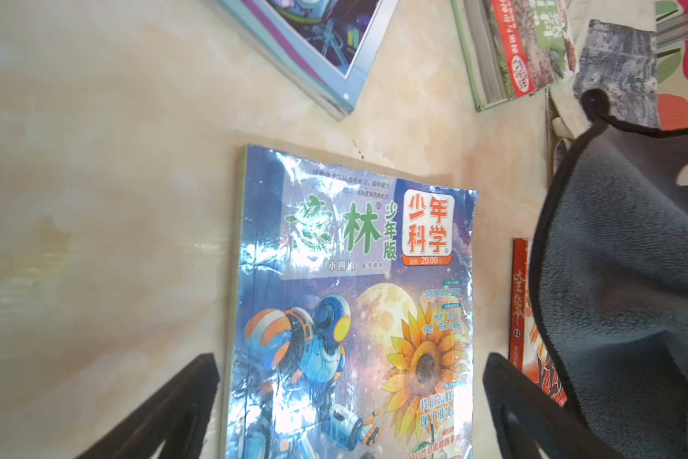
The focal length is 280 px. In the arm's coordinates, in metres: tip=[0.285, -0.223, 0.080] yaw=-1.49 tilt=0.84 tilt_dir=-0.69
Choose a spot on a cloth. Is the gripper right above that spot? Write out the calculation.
Cloth: at (644, 286)
Spot straight below the gripper: (281, 323)
Error right in the picture ≈ 0.172 m
Error up in the picture ≈ 0.014 m
Picture right, in the arm's axes = (cos(yaw), sin(yaw)) = (cos(-1.49), sin(-1.49)) = (0.081, -0.997)
Picture up, in the arm's axes = (-sin(yaw), cos(yaw)) = (0.997, 0.081)
Move = error right * picture right + error up * picture up = 0.172 * (0.081, -0.997) + 0.014 * (0.997, 0.081) = (0.028, -0.170) m
Goal = tip + move = (0.285, -0.223) + (0.028, -0.170) = (0.313, -0.393) m
Length of the move = sqrt(0.028^2 + (-0.170)^2) = 0.172 m
Lined up (within 0.02 m)? 0.172 >= 0.02, so no
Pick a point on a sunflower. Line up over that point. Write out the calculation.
Sunflower: at (426, 367)
Spot straight below the gripper: (281, 323)
Error right in the picture ≈ 0.111 m
Error up in the picture ≈ -0.047 m
Picture right, in the arm's axes = (cos(yaw), sin(yaw)) = (cos(-1.49), sin(-1.49)) = (0.081, -0.997)
Picture up, in the arm's axes = (-sin(yaw), cos(yaw)) = (0.997, 0.081)
Move = error right * picture right + error up * picture up = 0.111 * (0.081, -0.997) + (-0.047) * (0.997, 0.081) = (-0.038, -0.114) m
Goal = tip + move = (0.285, -0.223) + (-0.038, -0.114) = (0.247, -0.337) m
Length of the move = sqrt((-0.038)^2 + (-0.114)^2) = 0.120 m
Lined up already (within 0.02 m)? 0.120 >= 0.02, so no
